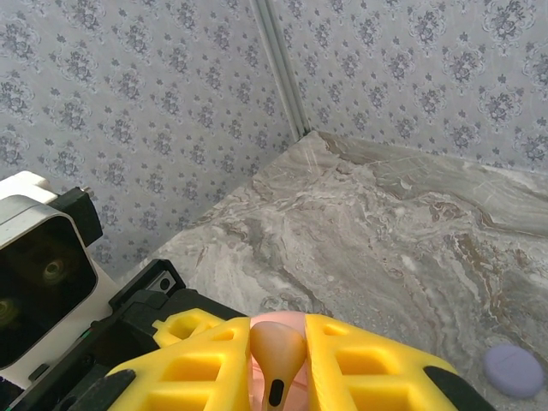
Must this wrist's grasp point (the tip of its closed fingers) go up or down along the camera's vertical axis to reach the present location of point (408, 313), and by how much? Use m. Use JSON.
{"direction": "down", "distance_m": 0.102}

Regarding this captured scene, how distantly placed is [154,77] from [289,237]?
1.368ft

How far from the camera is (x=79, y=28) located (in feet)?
1.853

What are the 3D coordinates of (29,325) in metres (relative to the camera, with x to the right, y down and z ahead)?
(-0.082, 0.040, 0.110)

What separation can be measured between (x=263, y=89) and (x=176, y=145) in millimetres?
266

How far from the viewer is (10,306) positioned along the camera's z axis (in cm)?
10.3

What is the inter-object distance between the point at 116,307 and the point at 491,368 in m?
0.363

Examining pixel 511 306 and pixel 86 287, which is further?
pixel 511 306

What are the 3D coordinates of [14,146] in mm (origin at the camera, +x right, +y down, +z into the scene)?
(-437, -99, 556)

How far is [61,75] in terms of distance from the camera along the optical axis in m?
0.568

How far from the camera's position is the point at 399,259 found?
49.1cm

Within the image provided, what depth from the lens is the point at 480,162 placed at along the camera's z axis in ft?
2.009

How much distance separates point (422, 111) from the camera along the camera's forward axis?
0.638 metres

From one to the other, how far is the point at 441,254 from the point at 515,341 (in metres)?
0.139

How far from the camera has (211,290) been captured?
1.856 feet

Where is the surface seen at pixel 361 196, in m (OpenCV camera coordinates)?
(0.162, -0.018, 0.625)

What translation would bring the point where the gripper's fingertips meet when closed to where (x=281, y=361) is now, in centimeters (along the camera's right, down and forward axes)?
(0.1, 0.5, -0.7)

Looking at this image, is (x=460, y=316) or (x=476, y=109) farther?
(x=476, y=109)

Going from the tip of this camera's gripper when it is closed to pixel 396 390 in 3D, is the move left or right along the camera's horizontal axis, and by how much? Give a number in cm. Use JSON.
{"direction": "right", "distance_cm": 2.0}

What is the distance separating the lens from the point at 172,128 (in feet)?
2.362

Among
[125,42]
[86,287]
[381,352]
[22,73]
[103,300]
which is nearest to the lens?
[381,352]

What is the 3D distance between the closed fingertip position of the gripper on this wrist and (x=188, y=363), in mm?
29

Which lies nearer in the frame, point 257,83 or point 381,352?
point 381,352

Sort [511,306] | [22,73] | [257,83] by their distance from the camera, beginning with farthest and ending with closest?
[257,83] → [22,73] → [511,306]

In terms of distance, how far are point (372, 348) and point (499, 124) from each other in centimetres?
61.3

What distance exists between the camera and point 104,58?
0.600m

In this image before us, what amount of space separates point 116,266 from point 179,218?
17.2cm
